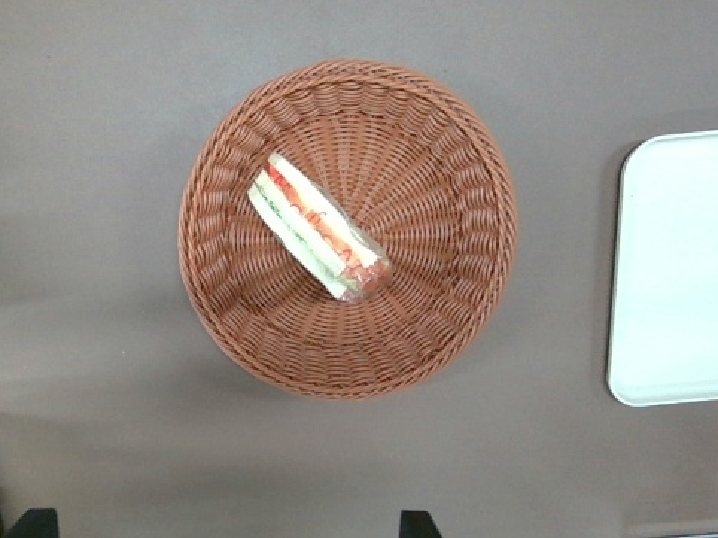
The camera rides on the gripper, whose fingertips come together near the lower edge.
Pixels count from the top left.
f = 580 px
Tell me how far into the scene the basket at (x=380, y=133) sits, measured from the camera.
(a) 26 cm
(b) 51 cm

(b)

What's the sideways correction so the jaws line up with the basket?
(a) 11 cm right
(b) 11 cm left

(a)

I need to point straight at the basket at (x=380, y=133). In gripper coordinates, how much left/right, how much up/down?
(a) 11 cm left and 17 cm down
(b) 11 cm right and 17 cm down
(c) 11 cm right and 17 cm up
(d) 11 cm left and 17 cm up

(c)

